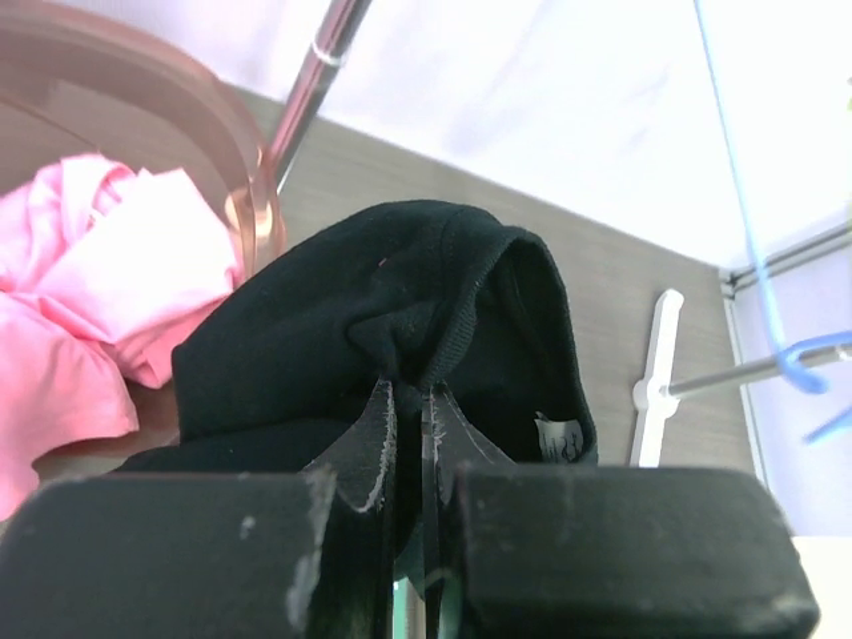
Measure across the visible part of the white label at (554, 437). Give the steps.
Actual size ≈ 1.4 cm
Edge pixels: (539, 437), (582, 437)
Size in the image = 582 − 539 = 43 px
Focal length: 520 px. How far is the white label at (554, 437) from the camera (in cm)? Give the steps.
Depth = focal length × actual size ÷ size in the image = 520 × 1.4 ÷ 43 = 16.9 cm
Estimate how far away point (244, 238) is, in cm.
47.6
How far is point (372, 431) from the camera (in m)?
0.103
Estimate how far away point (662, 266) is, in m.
0.871
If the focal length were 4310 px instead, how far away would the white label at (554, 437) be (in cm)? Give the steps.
Depth = focal length × actual size ÷ size in the image = 4310 × 1.4 ÷ 43 = 140.3 cm
